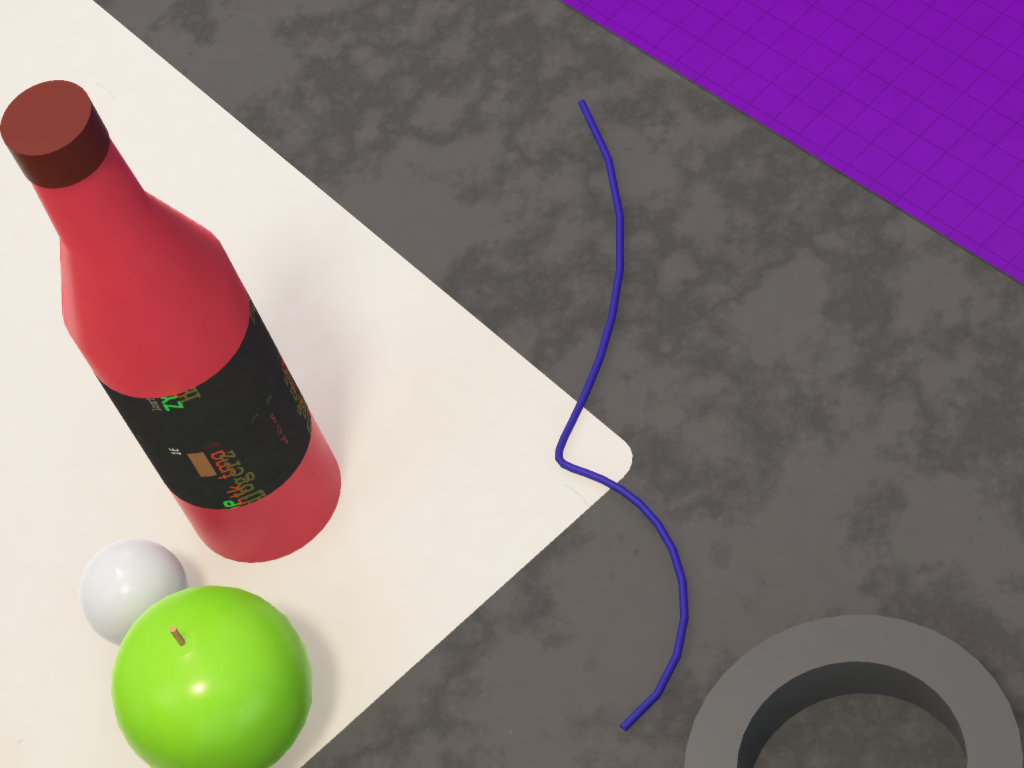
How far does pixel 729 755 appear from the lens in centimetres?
88.9

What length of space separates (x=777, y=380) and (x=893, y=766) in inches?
6.48

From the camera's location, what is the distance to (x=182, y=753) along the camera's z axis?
910 millimetres

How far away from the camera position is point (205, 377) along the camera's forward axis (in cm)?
90.7

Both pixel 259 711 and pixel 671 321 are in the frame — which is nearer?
pixel 259 711

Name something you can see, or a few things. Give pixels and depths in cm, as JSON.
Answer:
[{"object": "ball", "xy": [127, 585], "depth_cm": 96.3}]

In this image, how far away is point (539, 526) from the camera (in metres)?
0.98

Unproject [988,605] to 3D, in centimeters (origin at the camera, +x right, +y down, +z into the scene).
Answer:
(16.5, 7.7, 92.5)

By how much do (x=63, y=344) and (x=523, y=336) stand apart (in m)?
0.19

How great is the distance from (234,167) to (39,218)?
86mm

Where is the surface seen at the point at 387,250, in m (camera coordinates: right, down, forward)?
(-0.050, -0.054, 1.071)

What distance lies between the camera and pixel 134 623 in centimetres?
93.5

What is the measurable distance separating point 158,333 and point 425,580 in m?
0.16

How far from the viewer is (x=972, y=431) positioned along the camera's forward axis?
0.96 meters

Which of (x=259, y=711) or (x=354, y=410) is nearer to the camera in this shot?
(x=259, y=711)

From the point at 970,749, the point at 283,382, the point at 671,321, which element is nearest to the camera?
the point at 970,749

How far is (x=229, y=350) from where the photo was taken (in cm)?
90.9

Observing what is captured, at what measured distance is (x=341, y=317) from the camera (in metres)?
1.06
